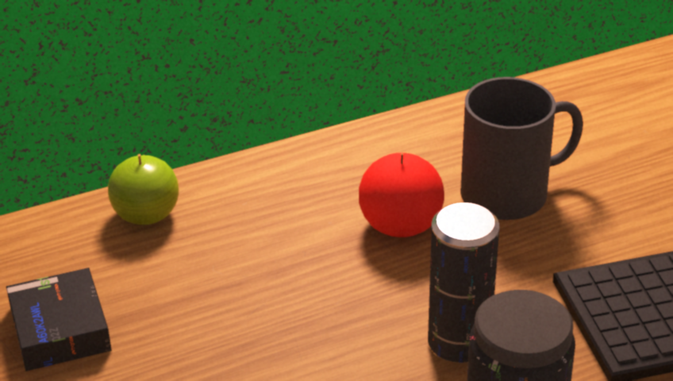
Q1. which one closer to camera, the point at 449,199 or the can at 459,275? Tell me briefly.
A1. Closer: the can at 459,275

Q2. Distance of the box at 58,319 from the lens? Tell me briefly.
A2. Roughly 122 cm.

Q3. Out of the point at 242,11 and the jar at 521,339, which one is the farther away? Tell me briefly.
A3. The point at 242,11, I'd say.

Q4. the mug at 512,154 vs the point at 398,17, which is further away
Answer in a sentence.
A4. I think the point at 398,17.

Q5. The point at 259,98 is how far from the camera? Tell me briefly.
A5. Close to 186 cm.

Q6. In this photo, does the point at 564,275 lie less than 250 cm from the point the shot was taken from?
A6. Yes

